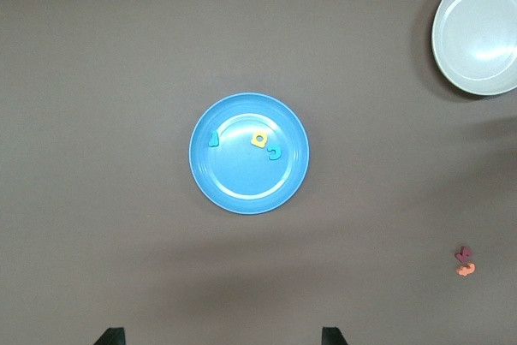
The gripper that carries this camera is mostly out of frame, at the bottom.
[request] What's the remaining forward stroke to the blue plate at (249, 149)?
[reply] Something like 41 centimeters.
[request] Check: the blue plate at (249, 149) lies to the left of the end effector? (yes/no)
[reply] no
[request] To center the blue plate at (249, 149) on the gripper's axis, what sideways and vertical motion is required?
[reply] It's 2 centimeters right and 13 centimeters up.
